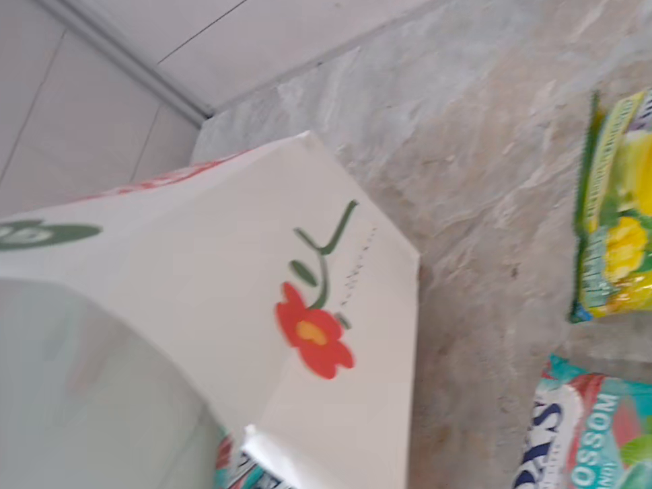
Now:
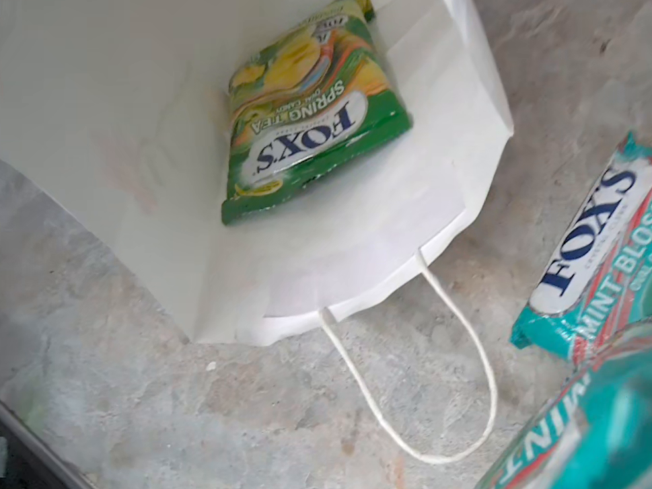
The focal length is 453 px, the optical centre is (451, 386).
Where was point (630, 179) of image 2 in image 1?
[557, 413]
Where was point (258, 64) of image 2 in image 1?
hidden
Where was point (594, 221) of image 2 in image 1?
[533, 466]
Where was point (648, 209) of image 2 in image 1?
[582, 444]
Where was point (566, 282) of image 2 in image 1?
out of view
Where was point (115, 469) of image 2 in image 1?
out of view
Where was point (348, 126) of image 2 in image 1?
hidden
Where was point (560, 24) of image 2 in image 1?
[475, 260]
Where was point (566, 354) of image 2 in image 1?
out of view
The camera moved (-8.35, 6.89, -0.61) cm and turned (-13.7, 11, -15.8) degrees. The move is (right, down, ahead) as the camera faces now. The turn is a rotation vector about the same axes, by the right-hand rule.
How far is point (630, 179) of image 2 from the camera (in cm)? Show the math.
Match in image 1: (557, 413)
Lens distortion: small, but non-square pixels can throw off triangulation
Estimated depth ≈ 24.2 cm
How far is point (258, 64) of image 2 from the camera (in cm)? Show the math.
Match in image 1: hidden, so can't triangulate
Estimated depth ≈ 34.8 cm
